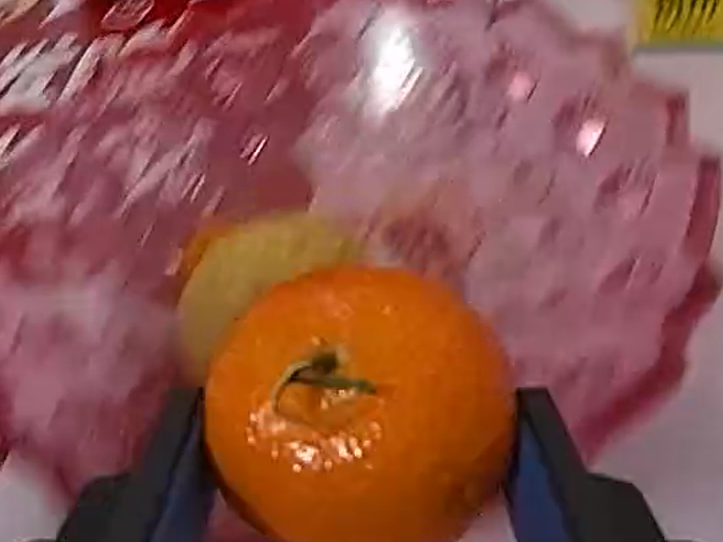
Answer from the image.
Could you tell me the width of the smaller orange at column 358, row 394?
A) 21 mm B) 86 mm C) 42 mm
C
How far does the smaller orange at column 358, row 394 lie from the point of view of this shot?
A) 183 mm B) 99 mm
B
